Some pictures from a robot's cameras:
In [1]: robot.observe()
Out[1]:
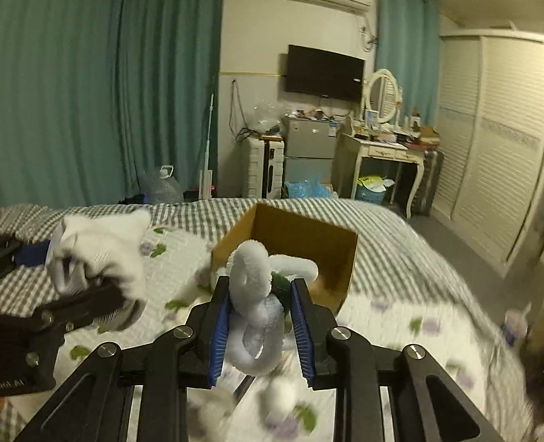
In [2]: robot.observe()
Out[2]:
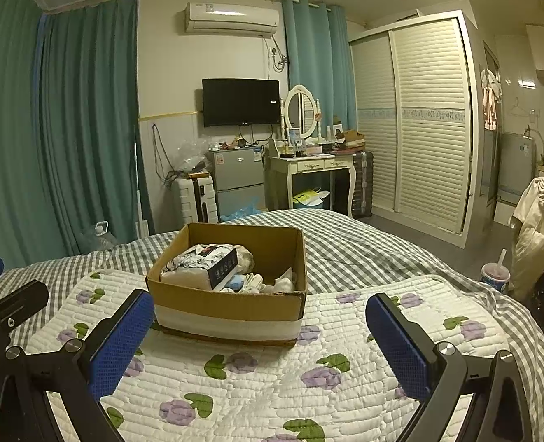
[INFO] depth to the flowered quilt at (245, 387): 0.9 feet
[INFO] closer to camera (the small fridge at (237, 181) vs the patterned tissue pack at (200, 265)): the patterned tissue pack
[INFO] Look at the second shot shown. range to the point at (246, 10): 5.6 feet
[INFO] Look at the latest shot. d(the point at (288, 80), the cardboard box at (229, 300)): 8.0 feet
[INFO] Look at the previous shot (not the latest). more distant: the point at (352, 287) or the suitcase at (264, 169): the suitcase at (264, 169)
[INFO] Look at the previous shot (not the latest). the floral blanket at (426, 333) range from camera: 1.2 feet
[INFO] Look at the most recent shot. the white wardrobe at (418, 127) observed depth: 6.4 feet
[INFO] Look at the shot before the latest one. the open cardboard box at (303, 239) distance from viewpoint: 1.7 feet
